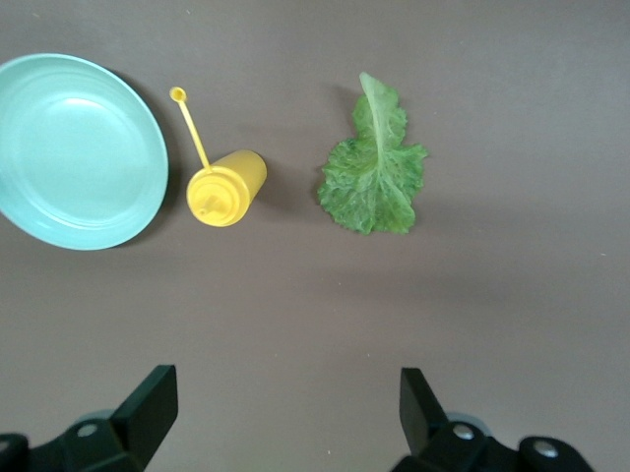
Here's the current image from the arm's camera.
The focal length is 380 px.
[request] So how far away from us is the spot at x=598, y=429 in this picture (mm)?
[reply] Approximately 541 mm.
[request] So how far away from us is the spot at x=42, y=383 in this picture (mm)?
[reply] Approximately 498 mm.
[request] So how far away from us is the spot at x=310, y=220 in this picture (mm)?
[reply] Approximately 439 mm.
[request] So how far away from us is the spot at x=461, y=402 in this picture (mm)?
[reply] Approximately 521 mm.
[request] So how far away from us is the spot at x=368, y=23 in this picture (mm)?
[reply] Approximately 378 mm.
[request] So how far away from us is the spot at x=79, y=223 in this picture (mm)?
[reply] Approximately 425 mm.
